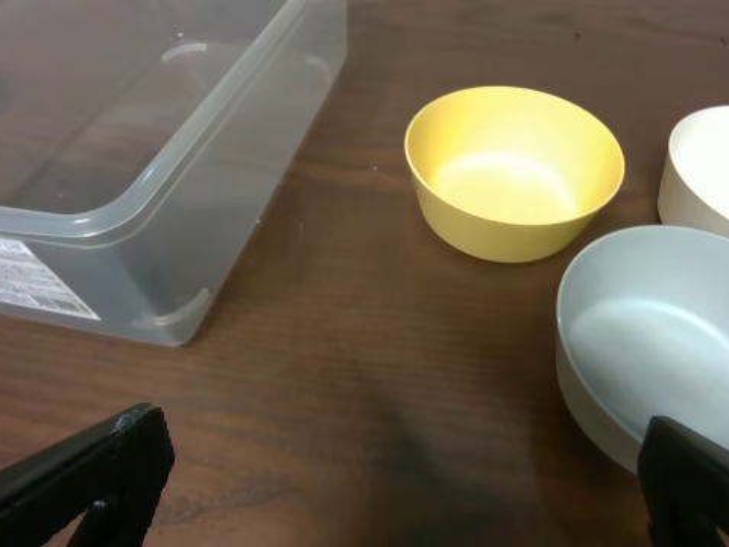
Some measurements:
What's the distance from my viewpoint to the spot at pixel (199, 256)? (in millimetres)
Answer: 226 mm
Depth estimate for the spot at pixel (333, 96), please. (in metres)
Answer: 0.383 m
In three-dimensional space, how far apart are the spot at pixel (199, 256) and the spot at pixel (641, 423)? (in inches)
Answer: 8.3 in
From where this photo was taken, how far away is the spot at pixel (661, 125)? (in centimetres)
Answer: 34.7 cm
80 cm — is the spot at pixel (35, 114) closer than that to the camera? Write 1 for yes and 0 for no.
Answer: 1
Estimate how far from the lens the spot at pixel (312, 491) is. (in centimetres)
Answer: 20.2 cm
